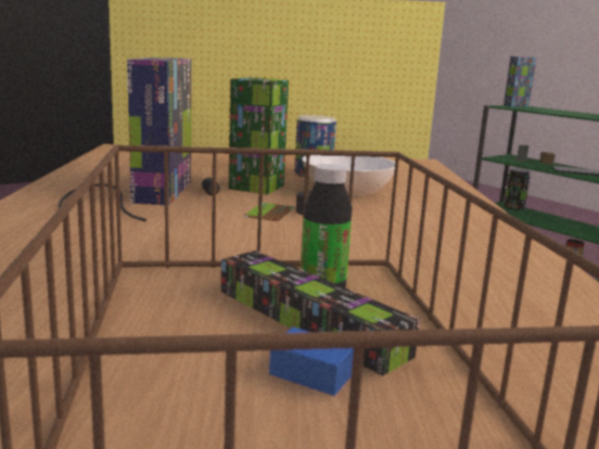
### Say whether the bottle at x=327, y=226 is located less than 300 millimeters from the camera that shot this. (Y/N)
N

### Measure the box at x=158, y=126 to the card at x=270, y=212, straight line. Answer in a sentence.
The direct distance between the box at x=158, y=126 and the card at x=270, y=212 works out to 201 millimeters.

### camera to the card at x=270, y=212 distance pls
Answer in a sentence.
The card at x=270, y=212 lies at roughly 860 millimeters from the camera.

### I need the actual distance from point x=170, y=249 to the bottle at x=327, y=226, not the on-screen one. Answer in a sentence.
In the real scene, point x=170, y=249 and the bottle at x=327, y=226 are separated by 220 millimeters, point to point.

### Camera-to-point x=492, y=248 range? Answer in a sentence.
The scene depth at point x=492, y=248 is 427 millimeters.

